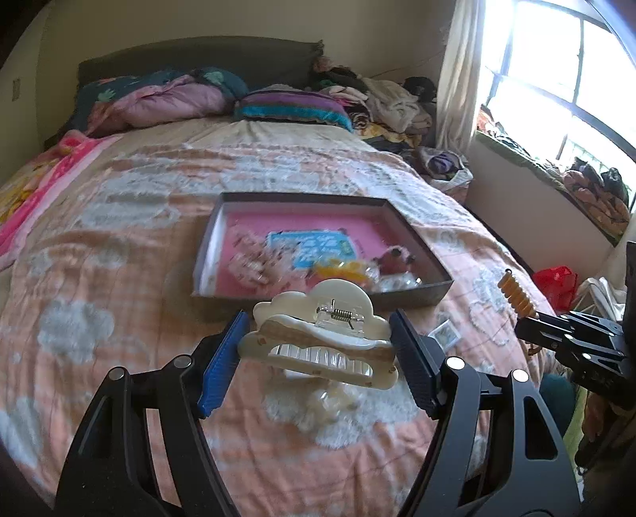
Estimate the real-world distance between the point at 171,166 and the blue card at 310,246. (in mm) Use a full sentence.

A string stretched from the point at 171,166 to the blue card at 310,246 would measure 427 millimetres.

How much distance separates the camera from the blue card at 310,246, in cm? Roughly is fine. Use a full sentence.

From where the picture was taken, the blue card at 310,246 is about 35 centimetres away.

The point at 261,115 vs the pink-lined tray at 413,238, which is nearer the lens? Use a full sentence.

In the comparison between the point at 261,115 and the pink-lined tray at 413,238, the closer to the camera is the pink-lined tray at 413,238.

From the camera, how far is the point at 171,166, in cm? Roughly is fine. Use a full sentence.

The distance between the lens and the point at 171,166 is 49 centimetres.

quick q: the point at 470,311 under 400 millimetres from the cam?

yep

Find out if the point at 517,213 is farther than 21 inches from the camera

yep

